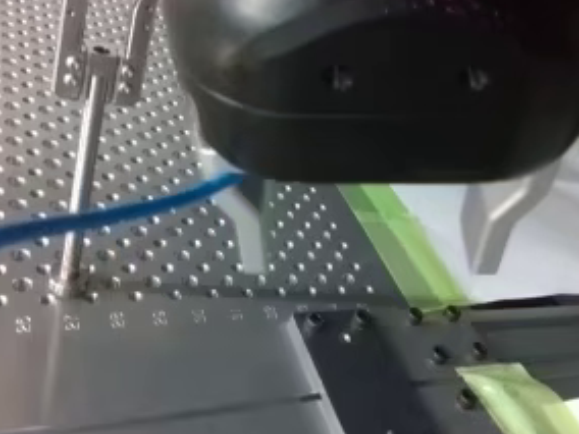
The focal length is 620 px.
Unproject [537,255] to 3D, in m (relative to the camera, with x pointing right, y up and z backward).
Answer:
(0.194, -0.030, -0.477)

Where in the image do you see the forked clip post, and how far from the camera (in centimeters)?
(92,80), 24.0 centimeters

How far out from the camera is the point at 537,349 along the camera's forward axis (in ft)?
1.275

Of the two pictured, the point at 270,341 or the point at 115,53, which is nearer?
the point at 115,53

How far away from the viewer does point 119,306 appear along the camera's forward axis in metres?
0.305

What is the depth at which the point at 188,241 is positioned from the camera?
1.179 feet

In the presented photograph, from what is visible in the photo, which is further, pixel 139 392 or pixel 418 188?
pixel 418 188

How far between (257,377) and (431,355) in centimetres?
10.6

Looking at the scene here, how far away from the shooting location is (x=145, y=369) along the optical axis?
0.922 ft

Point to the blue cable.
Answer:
[37, 231]

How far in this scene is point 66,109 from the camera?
427 millimetres

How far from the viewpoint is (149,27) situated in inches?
9.34

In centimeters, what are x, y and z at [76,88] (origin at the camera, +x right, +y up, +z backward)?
(-7.9, 4.8, -23.8)

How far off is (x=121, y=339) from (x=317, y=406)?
0.097 meters

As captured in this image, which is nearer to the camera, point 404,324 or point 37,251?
point 37,251

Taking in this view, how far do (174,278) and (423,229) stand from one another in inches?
7.91

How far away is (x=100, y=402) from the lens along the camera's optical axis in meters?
0.261

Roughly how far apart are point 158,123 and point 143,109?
0.066 ft

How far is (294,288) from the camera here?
0.356 m
